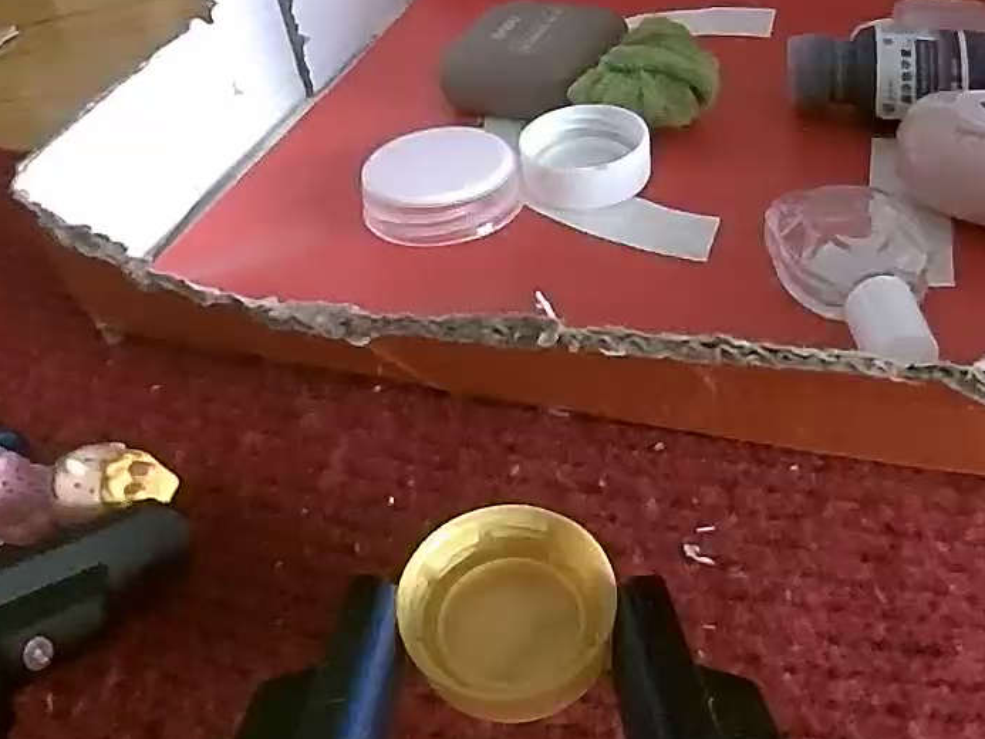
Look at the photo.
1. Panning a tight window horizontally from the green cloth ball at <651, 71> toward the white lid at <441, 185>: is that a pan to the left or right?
Left.
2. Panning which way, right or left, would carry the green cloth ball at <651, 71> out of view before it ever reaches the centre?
Left.
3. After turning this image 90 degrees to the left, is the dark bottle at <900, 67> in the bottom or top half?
Top.
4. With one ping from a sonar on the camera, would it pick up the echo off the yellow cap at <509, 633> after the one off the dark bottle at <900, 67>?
No.
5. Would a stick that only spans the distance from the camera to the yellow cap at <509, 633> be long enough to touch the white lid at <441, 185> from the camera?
No.
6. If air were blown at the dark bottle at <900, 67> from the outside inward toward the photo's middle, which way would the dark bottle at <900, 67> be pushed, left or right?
Left.
